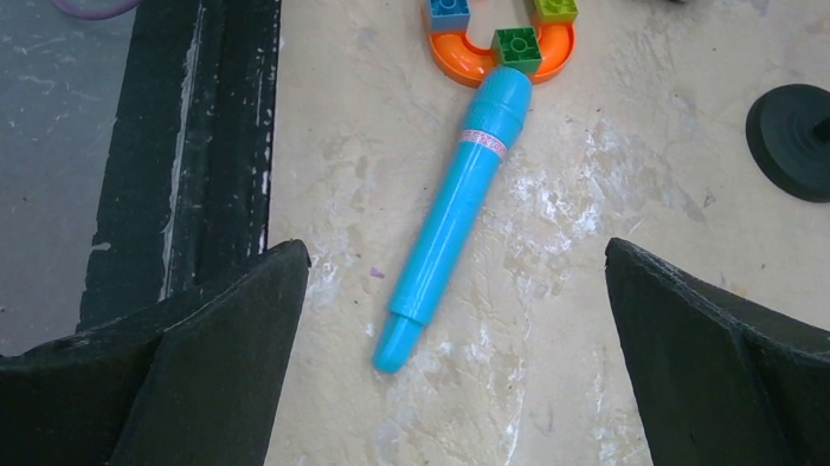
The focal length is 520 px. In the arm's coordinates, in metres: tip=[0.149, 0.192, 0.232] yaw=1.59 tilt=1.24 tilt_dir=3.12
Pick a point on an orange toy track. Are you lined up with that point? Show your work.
Orange toy track: pixel (465, 63)
Spot straight below the gripper: (416, 362)
Gap right in the image ≈ 0.031 m
Gap up in the image ≈ 0.231 m
Image right, in the arm's axes = (cos(yaw), sin(yaw)) = (cos(1.59), sin(1.59)) = (-0.019, 1.000)
Image up, in the arm's axes = (-sin(yaw), cos(yaw)) = (-1.000, -0.019)
Move = gap right · image right + gap up · image up = 0.031 · (-0.019, 1.000) + 0.231 · (-1.000, -0.019) = (-0.232, 0.027) m
Goal = tip + move = (0.149, 0.192) + (-0.232, 0.027) = (-0.083, 0.219) m
Length of the move = √((-0.232)² + 0.027²) = 0.234 m
Lined up (within 0.02 m)? 0.234 ≥ 0.02, so no
